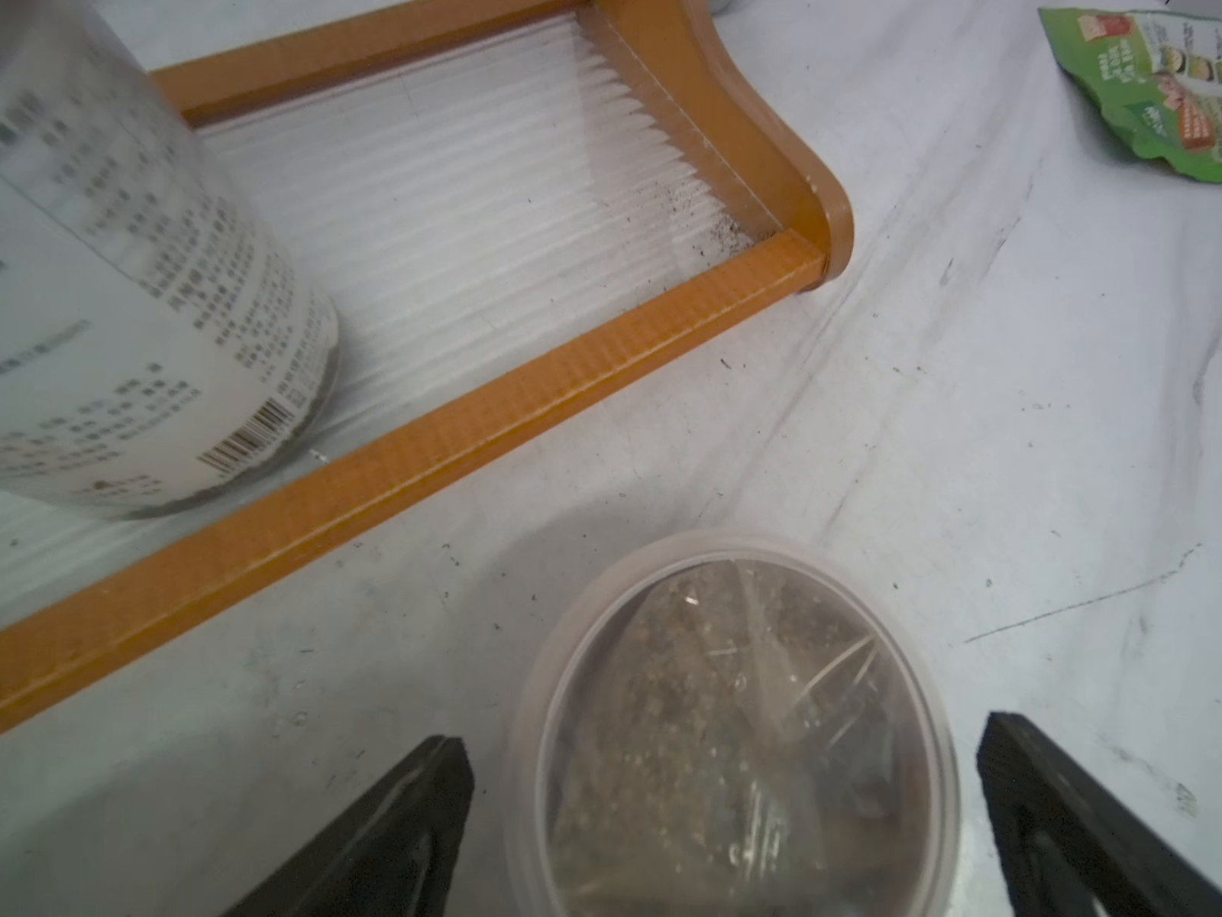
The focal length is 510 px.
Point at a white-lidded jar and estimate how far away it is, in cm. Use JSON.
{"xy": [137, 335], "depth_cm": 9.7}
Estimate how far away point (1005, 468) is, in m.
0.173
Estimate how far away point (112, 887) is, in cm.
11.5
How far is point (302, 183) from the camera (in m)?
0.182
